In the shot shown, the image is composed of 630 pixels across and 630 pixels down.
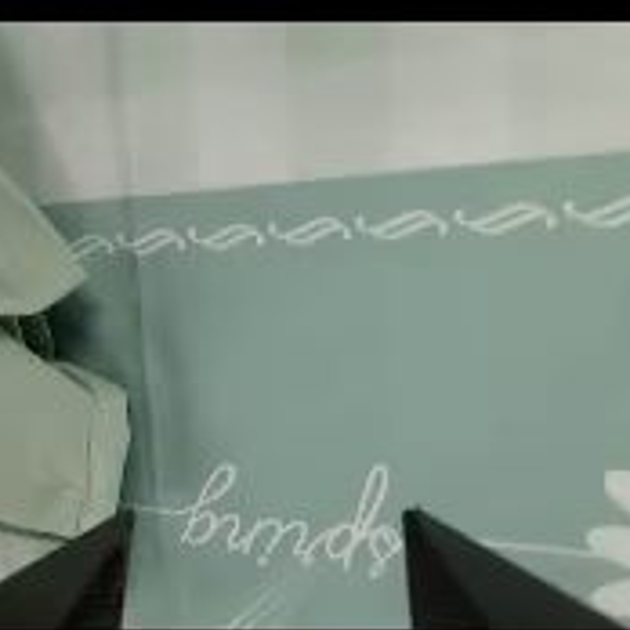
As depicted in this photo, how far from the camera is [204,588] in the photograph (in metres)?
0.34

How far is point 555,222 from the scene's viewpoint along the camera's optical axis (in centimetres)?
27.6

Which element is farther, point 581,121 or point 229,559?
point 229,559

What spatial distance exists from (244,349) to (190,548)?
0.09 m

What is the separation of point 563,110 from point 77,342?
217 mm

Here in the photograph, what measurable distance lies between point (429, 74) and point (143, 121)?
11.7 centimetres

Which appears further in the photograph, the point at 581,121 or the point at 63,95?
the point at 63,95

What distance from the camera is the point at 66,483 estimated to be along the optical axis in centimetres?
33.8

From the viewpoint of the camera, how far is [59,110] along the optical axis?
0.35m

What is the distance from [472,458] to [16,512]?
0.18 metres

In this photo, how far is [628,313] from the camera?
0.27 metres

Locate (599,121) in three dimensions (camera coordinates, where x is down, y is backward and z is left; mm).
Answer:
(-60, -269, -87)

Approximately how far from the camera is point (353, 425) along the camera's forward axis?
31.1cm

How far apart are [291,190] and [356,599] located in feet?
0.52

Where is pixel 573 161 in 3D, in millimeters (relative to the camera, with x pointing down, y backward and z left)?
(-48, -272, -81)

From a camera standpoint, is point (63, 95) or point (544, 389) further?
point (63, 95)

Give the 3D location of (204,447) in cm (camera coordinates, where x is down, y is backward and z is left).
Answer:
(5.5, -34.0, 4.6)

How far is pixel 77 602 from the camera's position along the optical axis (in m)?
0.14

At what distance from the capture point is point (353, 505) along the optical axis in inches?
12.35

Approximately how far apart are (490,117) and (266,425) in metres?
0.14

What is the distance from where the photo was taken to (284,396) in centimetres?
32.2
